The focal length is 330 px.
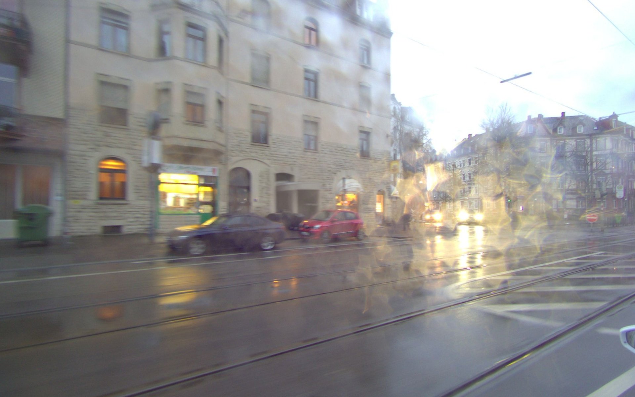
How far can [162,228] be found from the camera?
55.1 ft

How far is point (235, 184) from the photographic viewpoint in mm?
19444

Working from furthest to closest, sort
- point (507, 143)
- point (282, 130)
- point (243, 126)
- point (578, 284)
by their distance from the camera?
point (507, 143), point (578, 284), point (282, 130), point (243, 126)

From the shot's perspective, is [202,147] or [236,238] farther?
[202,147]

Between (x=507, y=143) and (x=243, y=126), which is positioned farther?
(x=507, y=143)

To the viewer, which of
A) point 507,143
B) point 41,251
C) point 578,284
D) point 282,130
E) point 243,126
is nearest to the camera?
point 41,251

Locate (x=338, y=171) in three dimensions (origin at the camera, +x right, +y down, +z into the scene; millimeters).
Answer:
(1346, -2067, 23782)

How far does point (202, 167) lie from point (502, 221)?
97.4ft

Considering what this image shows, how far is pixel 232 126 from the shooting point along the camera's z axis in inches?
755

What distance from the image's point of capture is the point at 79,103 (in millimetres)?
14997

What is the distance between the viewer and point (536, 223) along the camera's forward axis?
24.6 m

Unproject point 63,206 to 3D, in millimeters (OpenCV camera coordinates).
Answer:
(-11458, 225, 14578)

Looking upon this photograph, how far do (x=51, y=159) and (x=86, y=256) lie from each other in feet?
22.9

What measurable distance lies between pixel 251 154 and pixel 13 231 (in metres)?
11.4

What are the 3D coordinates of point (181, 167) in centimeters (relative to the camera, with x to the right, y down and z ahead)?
(-734, -170, 1728)

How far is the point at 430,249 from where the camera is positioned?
1154 centimetres

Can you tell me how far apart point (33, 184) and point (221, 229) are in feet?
30.2

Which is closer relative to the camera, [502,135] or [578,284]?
[578,284]

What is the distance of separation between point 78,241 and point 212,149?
24.8ft

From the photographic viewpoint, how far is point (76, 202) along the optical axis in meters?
14.8

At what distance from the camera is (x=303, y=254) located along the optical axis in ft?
50.2

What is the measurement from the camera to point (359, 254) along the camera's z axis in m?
10.5

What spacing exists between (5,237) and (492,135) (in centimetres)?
4245
